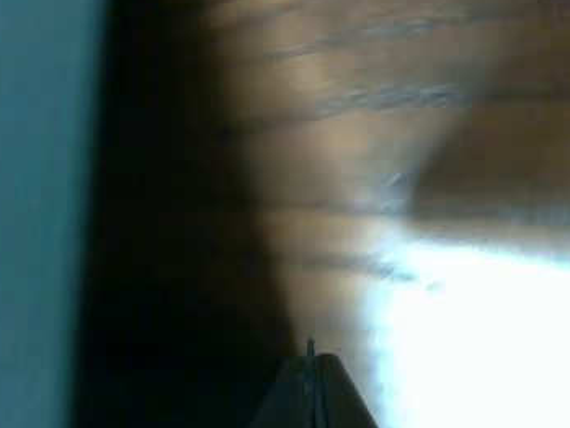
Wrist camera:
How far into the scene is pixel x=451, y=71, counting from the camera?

10.3 centimetres

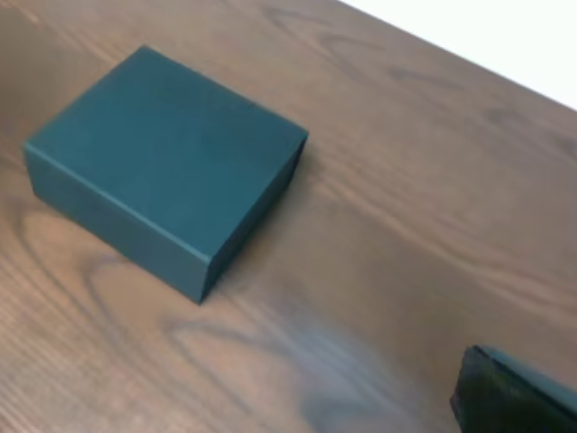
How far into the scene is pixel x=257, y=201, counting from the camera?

46.4 centimetres

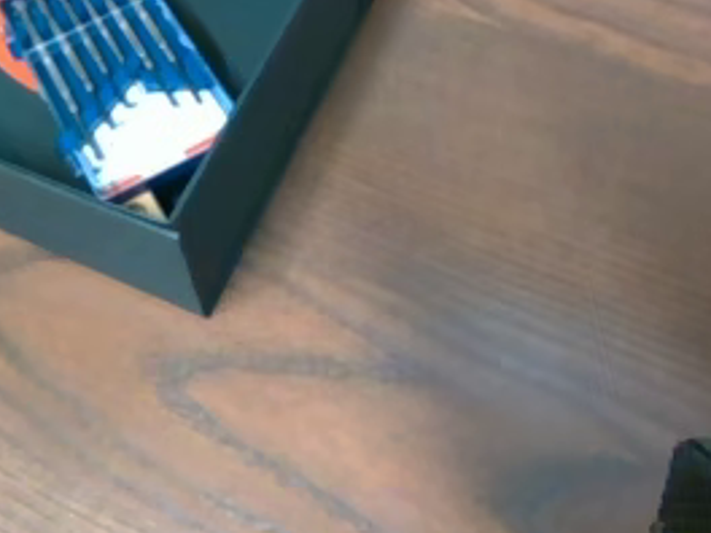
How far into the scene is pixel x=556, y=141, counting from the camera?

40.8 centimetres

